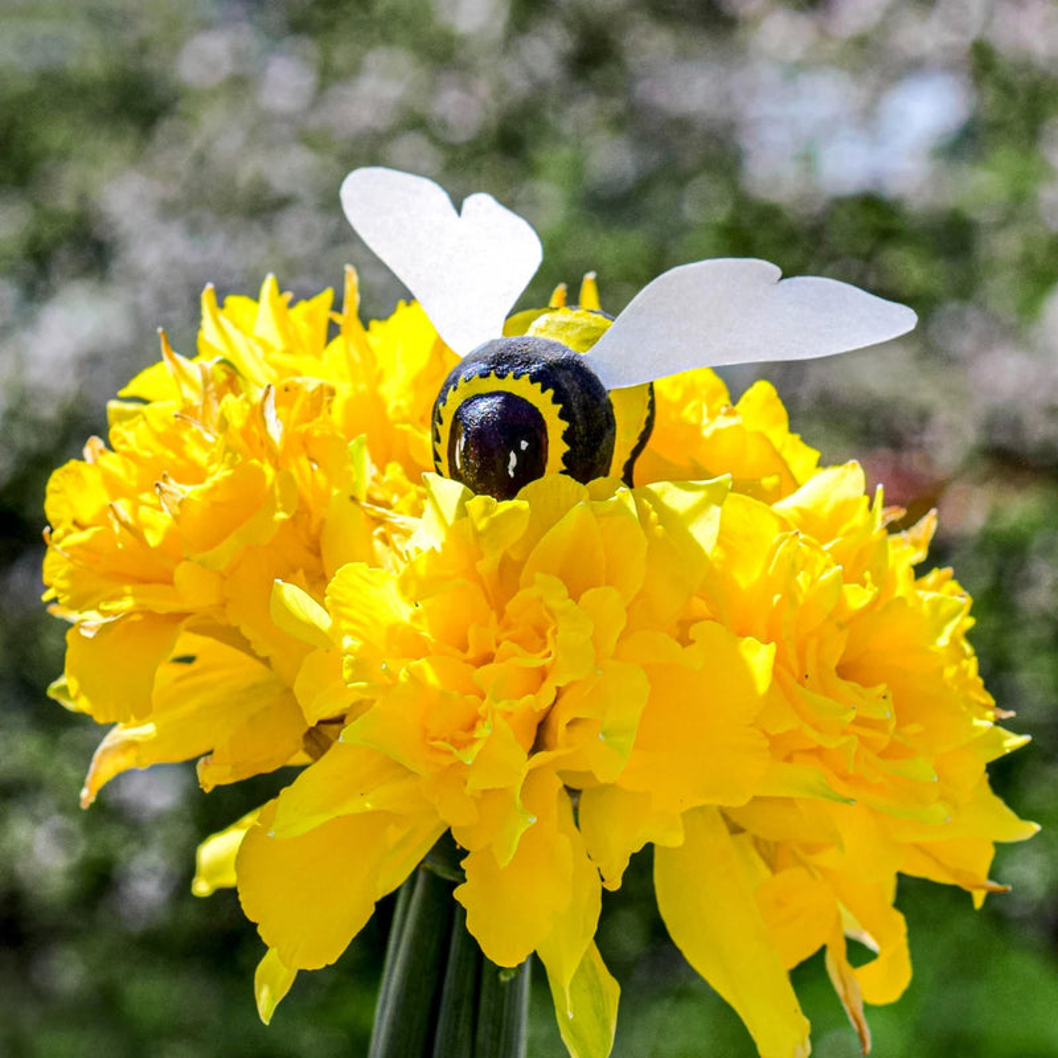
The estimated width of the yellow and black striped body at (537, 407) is 0.024 m.
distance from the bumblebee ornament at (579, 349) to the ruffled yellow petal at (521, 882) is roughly 0.064 m
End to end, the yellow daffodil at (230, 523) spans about 0.065 m.
